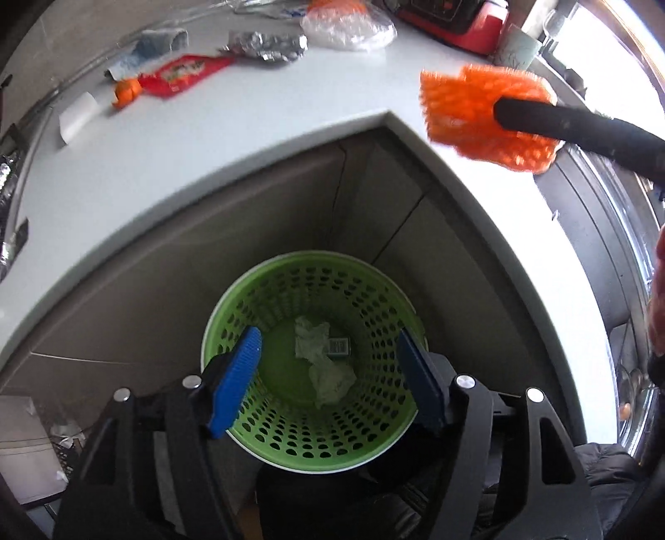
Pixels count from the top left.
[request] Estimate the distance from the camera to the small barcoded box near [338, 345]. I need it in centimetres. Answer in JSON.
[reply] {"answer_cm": 48.0}
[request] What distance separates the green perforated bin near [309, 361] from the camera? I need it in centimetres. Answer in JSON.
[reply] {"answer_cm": 47.3}
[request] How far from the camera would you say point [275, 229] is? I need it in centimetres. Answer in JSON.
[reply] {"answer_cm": 30.0}
